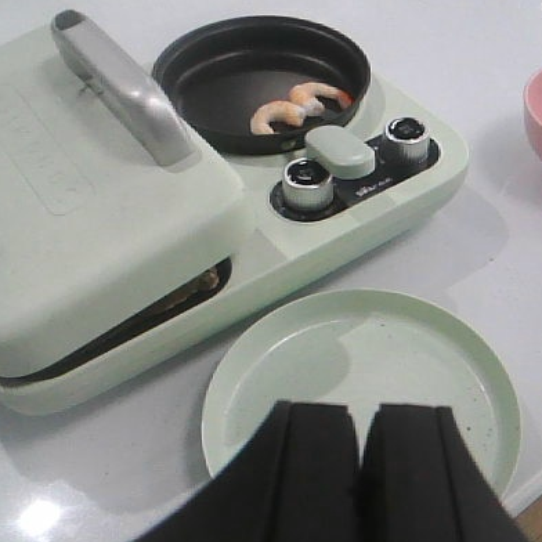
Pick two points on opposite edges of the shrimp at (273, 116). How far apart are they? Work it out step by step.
Physical size ≈ 4.2 cm
Edges: (250, 123), (303, 109)
Apparent size = √((303 - 250)² + (123 - 109)²) = 55 px
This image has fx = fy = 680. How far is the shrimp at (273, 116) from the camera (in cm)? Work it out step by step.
Distance = focal length × physical size / apparent size = 680 × 4.2 / 55 = 51.9 cm
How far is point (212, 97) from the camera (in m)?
0.541
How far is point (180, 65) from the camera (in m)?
0.545
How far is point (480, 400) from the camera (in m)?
0.423
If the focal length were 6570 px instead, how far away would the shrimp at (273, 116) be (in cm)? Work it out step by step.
Distance = focal length × physical size / apparent size = 6570 × 4.2 / 55 = 501.7 cm
